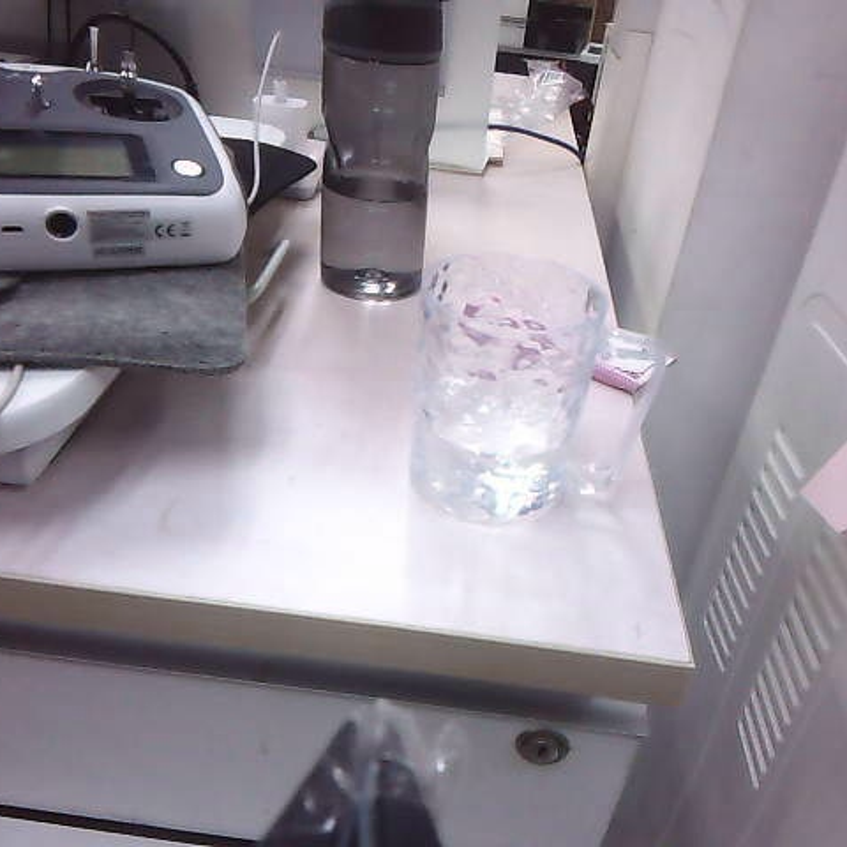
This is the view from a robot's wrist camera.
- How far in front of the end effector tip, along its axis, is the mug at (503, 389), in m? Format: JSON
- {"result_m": 0.219}
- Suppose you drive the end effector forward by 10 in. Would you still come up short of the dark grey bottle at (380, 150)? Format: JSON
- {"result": true}
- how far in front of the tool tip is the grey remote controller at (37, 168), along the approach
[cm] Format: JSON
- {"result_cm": 29.9}
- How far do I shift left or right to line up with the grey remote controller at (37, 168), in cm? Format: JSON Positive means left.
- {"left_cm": 17.1}
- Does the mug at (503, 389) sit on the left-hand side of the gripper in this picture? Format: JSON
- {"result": false}
